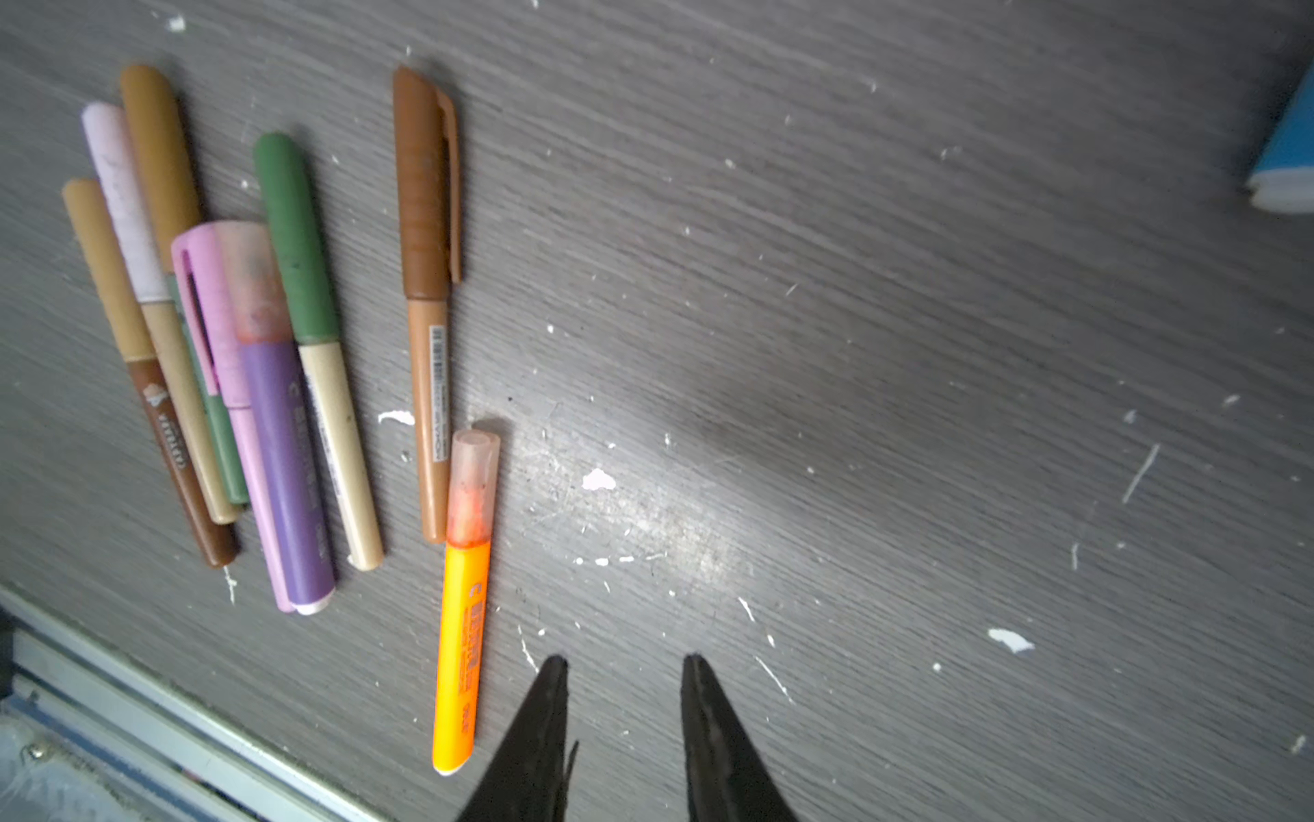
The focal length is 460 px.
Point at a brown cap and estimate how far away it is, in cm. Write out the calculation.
Position in the image: (421, 107)
Opposite edges: (398, 184), (459, 180)
Size in the image = sqrt((459 - 398)**2 + (184 - 180)**2) = 61 px
Real size ~ 1.7 cm
Distance from the camera = focal length * real size / size in the image = 460 * 1.7 / 61 = 12.8 cm
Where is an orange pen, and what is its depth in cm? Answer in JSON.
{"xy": [476, 446], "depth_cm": 14.7}
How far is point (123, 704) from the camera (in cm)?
23.3
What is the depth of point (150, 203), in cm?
15.4
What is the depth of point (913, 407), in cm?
13.1
